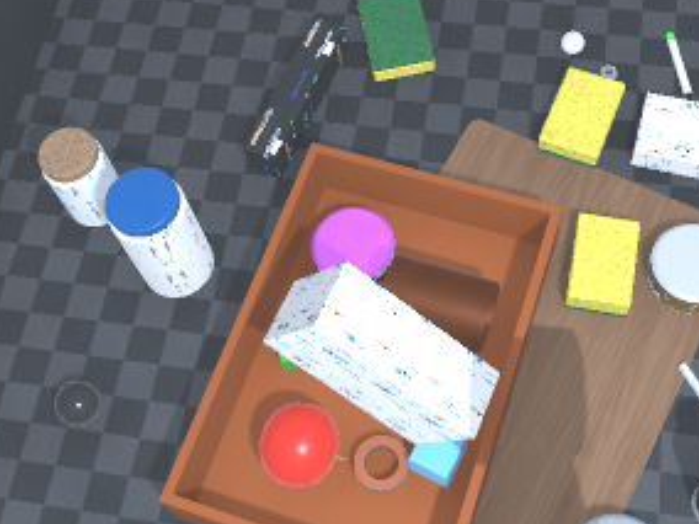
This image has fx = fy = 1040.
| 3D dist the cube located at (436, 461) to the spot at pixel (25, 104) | 0.64 m. |
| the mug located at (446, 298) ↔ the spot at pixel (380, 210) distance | 0.19 m. |
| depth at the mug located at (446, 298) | 0.94 m. |
